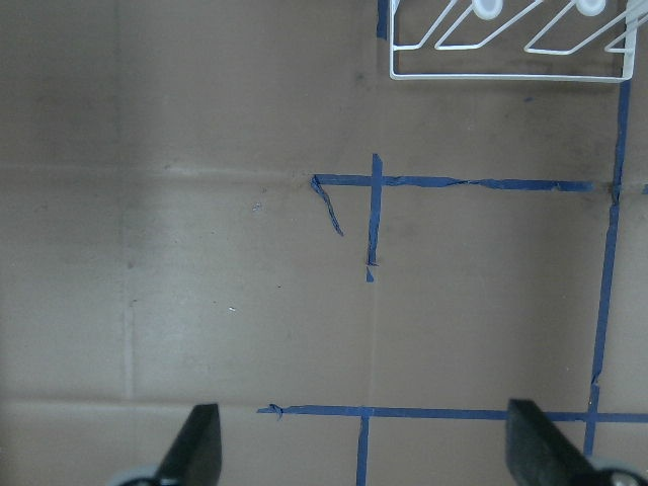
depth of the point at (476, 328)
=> 19.1 inches
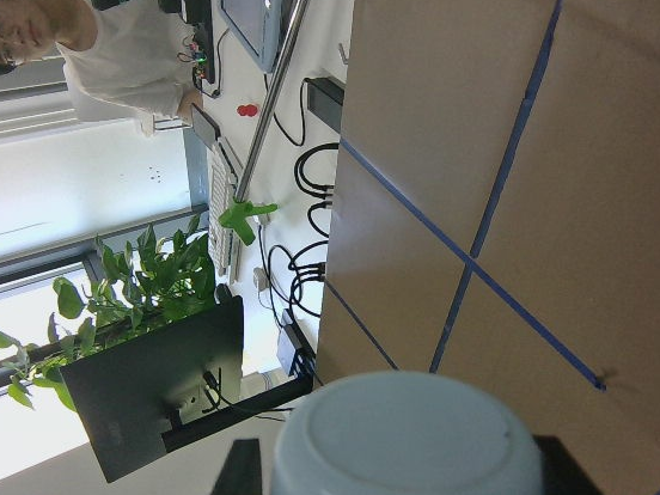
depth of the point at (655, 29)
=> 12.6 inches
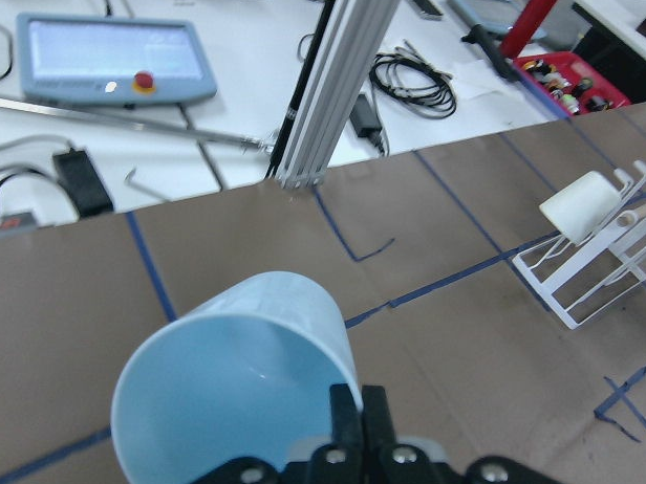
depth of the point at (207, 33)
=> 39.4 inches
